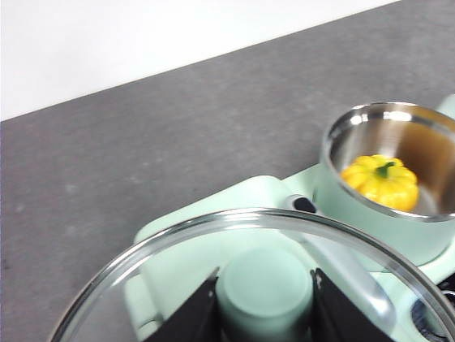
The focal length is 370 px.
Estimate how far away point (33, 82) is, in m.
0.569
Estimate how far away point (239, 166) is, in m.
0.531
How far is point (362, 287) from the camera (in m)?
0.177
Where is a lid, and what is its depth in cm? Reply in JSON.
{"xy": [296, 288], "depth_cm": 10.7}
